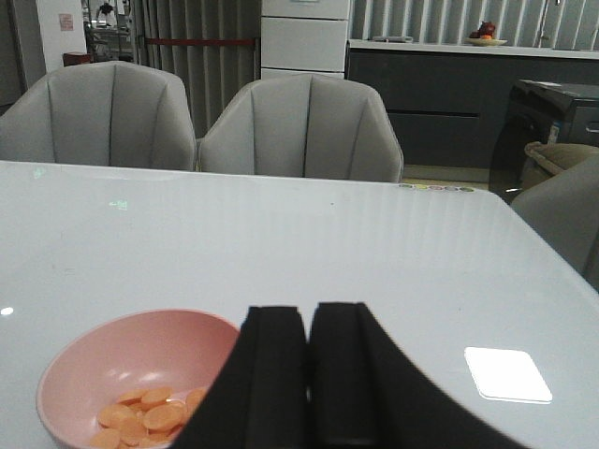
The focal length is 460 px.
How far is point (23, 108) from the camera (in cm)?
112.9
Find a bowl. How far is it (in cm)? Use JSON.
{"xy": [175, 348], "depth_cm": 36.3}
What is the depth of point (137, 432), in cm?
30.8
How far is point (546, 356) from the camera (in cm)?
42.9
